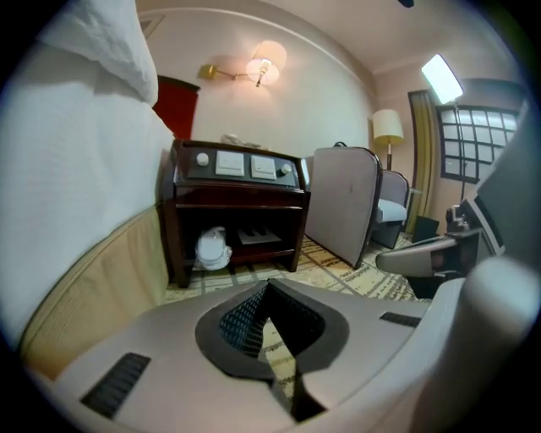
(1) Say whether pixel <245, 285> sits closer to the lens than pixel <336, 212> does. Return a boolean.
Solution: True
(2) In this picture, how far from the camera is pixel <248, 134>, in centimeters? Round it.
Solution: 81 cm
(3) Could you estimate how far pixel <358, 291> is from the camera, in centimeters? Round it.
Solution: 42 cm
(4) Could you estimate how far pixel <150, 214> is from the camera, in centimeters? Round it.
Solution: 27 cm
